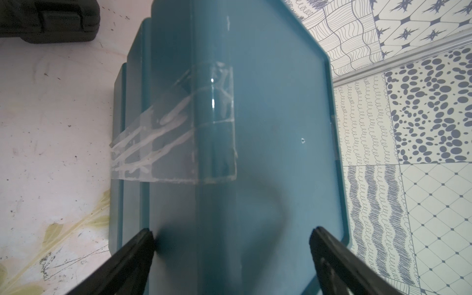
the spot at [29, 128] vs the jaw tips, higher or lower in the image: higher
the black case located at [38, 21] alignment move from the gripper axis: 188 millimetres to the left; 115 millimetres up
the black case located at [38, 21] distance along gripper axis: 130 millimetres
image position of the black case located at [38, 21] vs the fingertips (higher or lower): higher
